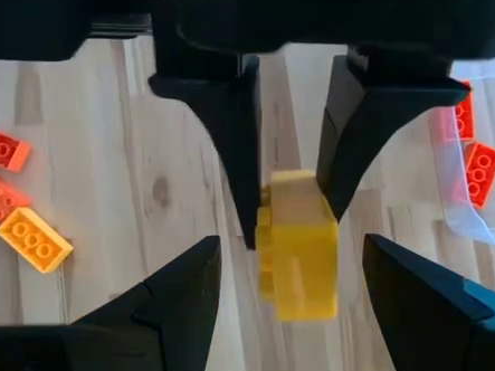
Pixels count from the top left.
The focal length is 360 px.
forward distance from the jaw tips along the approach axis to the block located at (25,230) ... 227 mm.
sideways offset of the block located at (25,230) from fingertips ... 249 mm to the left.
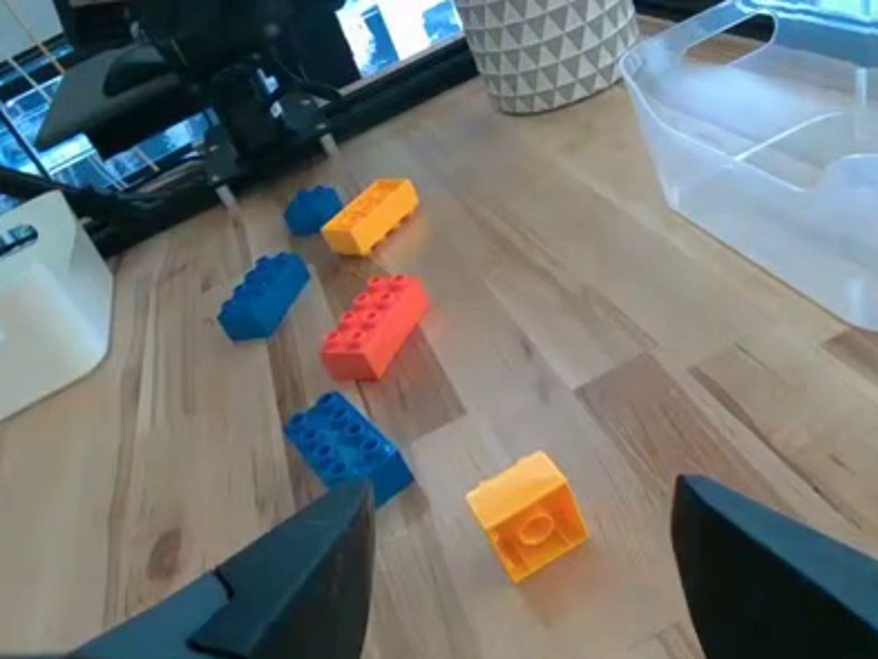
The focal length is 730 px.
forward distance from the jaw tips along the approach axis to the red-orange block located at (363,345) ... 258 mm.
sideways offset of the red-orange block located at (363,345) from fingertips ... 61 mm to the left.
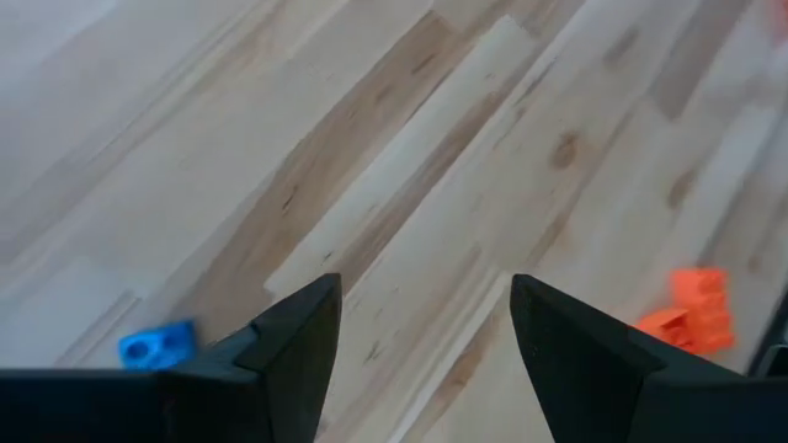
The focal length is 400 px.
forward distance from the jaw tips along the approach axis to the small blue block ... 74 mm.
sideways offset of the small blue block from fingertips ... 135 mm to the left.
